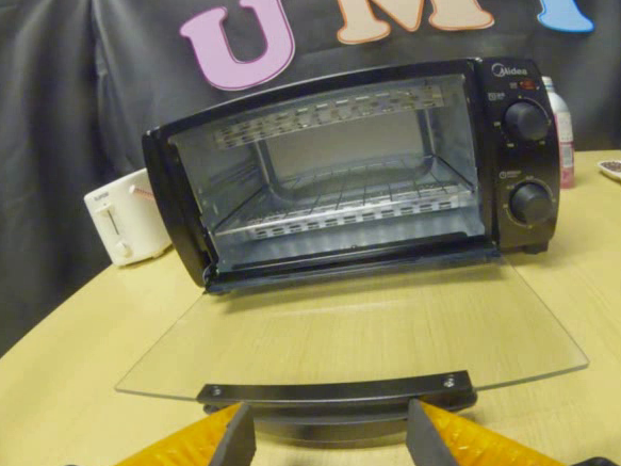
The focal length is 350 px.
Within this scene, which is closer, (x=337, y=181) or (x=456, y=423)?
(x=456, y=423)

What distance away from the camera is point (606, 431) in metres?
0.107

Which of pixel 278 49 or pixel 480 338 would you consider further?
pixel 278 49

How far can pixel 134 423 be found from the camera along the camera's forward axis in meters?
0.209

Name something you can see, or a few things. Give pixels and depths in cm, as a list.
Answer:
- white toaster [128, 218]: 54.6 cm
- toaster oven door [352, 330]: 26.3 cm
- wooden table [607, 410]: 12.0 cm

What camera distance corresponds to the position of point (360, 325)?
0.265 m

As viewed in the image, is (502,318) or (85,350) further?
(85,350)

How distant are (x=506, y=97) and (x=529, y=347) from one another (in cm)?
22.0

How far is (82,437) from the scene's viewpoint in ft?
0.643

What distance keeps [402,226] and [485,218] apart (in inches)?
3.51

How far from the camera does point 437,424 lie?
0.351 ft

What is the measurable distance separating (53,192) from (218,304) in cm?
77.9

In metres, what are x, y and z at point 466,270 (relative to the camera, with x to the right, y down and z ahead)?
(0.146, 0.038, 0.304)

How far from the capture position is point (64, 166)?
80.0cm

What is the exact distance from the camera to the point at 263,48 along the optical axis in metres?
0.735

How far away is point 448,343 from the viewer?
0.221 metres

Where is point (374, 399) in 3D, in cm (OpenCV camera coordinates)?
(2.9, 8.8, 14.3)

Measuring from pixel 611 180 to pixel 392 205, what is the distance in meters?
0.459
